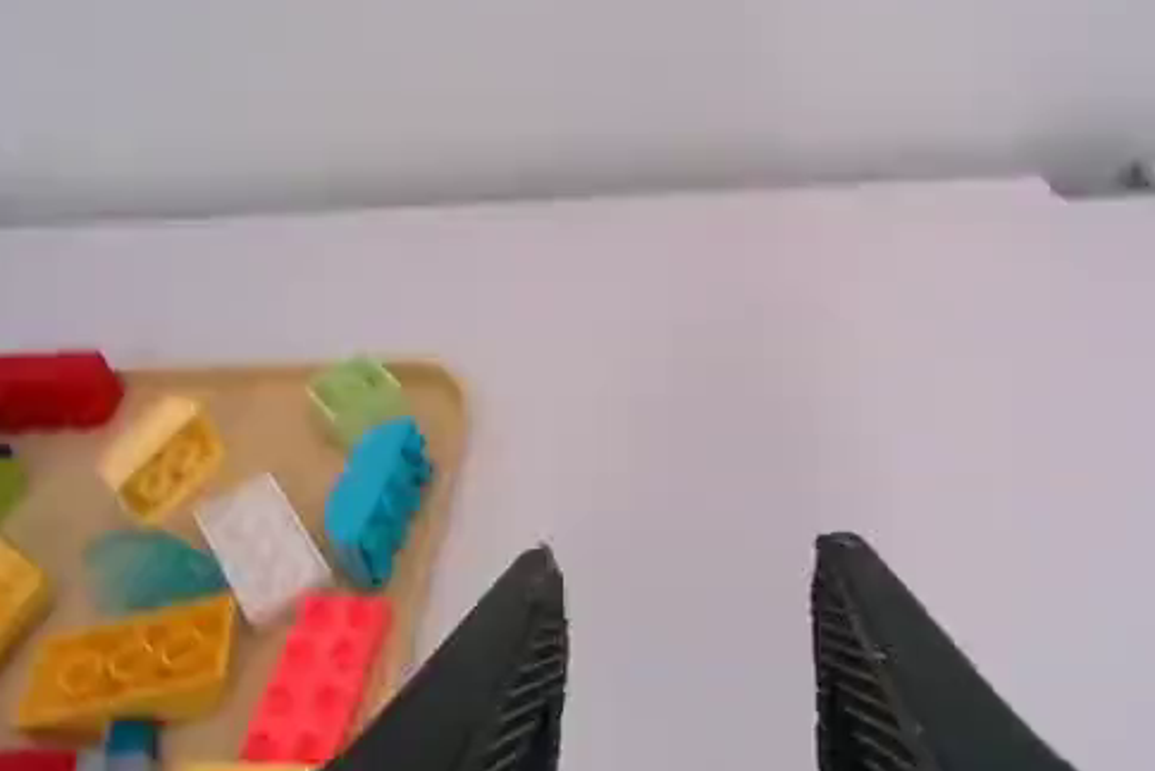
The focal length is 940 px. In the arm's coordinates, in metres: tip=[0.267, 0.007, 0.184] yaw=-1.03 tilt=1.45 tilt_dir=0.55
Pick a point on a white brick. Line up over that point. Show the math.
White brick: pixel (266, 547)
Going straight down, the gripper lands: below the picture
Gap right in the picture ≈ -0.175 m
Gap up in the picture ≈ 0.175 m
Picture right, in the arm's axes = (cos(yaw), sin(yaw)) = (cos(-1.03), sin(-1.03)) = (0.515, -0.857)
Picture up, in the arm's axes = (-sin(yaw), cos(yaw)) = (0.857, 0.515)
Move = gap right × picture right + gap up × picture up = -0.175 × (0.515, -0.857) + 0.175 × (0.857, 0.515) = (0.060, 0.240) m
New position = tip + move = (0.267, 0.007) + (0.060, 0.240) = (0.327, 0.247) m
Length of the move = √(0.060² + 0.240²) = 0.247 m
Lined up already (within 0.02 m)? 0.247 ≥ 0.02, so no
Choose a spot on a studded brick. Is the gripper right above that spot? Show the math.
Studded brick: pixel (132, 664)
Going straight down, the gripper lands: below the picture
Gap right in the picture ≈ -0.199 m
Gap up in the picture ≈ 0.123 m
Picture right, in the arm's axes = (cos(yaw), sin(yaw)) = (cos(-1.03), sin(-1.03)) = (0.515, -0.857)
Picture up, in the arm's axes = (-sin(yaw), cos(yaw)) = (0.857, 0.515)
Move = gap right × picture right + gap up × picture up = -0.199 × (0.515, -0.857) + 0.123 × (0.857, 0.515) = (0.003, 0.234) m
New position = tip + move = (0.267, 0.007) + (0.003, 0.234) = (0.270, 0.241) m
Length of the move = √(0.003² + 0.234²) = 0.234 m
Lined up (within 0.02 m)? 0.234 ≥ 0.02, so no
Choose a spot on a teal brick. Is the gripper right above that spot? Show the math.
Teal brick: pixel (378, 497)
Going straight down, the gripper lands: below the picture
Gap right in the picture ≈ -0.129 m
Gap up in the picture ≈ 0.184 m
Picture right, in the arm's axes = (cos(yaw), sin(yaw)) = (cos(-1.03), sin(-1.03)) = (0.515, -0.857)
Picture up, in the arm's axes = (-sin(yaw), cos(yaw)) = (0.857, 0.515)
Move = gap right × picture right + gap up × picture up = -0.129 × (0.515, -0.857) + 0.184 × (0.857, 0.515) = (0.091, 0.205) m
New position = tip + move = (0.267, 0.007) + (0.091, 0.205) = (0.358, 0.212) m
Length of the move = √(0.091² + 0.205²) = 0.224 m
Lined up (within 0.02 m)? 0.224 ≥ 0.02, so no
